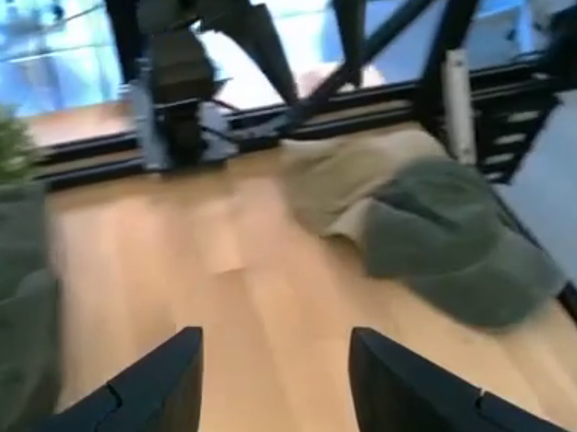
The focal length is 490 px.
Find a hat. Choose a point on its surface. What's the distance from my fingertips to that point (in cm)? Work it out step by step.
Where the fingertips would meet: at (274, 347), depth: about 11.0 cm
Hat: at (437, 241), depth: about 51.7 cm
Forward = object depth - fingertip depth = 51.7 - 11.0 = 40.7 cm
Right of the fingertips: about 21.2 cm
Down from the fingertips: about -4.1 cm
Straight-line distance = sqrt(forward^2 + right^2 + down^2) = sqrt(40.7^2 + 21.2^2 + (-4.1)^2) = 46.1 cm
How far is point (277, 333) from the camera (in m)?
0.53
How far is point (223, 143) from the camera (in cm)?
67.1
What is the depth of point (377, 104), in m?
0.74
